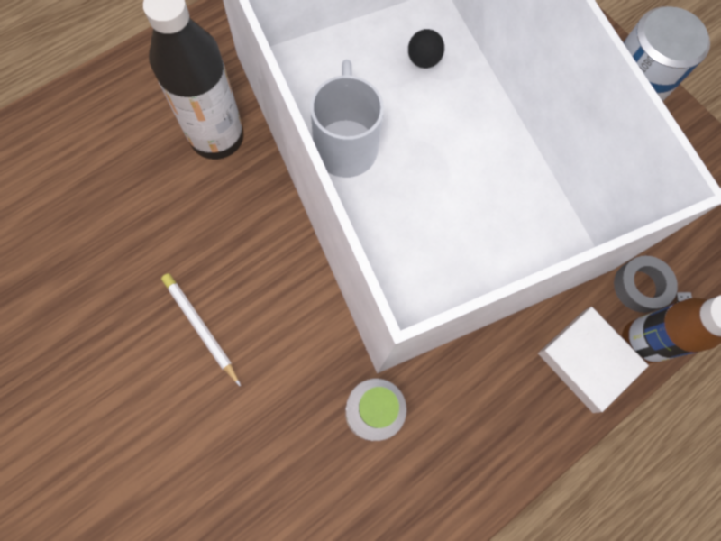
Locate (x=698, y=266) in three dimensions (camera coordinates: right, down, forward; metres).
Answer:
(0.342, -0.004, 0.558)

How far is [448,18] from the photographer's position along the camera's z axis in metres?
0.63

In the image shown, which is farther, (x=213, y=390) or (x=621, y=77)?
(x=213, y=390)

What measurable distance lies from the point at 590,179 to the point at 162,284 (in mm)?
420

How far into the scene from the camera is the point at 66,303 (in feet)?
1.71

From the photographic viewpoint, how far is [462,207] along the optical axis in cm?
56.3

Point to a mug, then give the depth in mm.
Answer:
(347, 116), 575 mm

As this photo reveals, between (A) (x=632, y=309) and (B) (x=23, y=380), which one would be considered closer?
(B) (x=23, y=380)

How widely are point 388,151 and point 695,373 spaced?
1295 millimetres

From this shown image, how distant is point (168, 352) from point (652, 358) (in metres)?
0.45

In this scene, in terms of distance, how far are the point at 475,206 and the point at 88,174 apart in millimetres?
396

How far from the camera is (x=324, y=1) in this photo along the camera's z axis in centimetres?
58.2

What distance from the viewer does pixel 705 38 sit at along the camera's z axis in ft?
1.61

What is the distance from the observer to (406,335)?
0.35m

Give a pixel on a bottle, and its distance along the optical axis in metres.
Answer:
(194, 79), 0.448 metres

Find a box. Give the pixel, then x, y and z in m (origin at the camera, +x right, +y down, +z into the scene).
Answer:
(593, 360), at (0.214, 0.082, 0.504)

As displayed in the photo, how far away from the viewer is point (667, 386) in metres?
1.45

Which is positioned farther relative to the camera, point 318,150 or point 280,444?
point 318,150

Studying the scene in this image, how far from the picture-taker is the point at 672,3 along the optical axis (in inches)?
71.58

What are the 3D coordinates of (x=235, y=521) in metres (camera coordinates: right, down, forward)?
(-0.107, 0.215, 0.472)
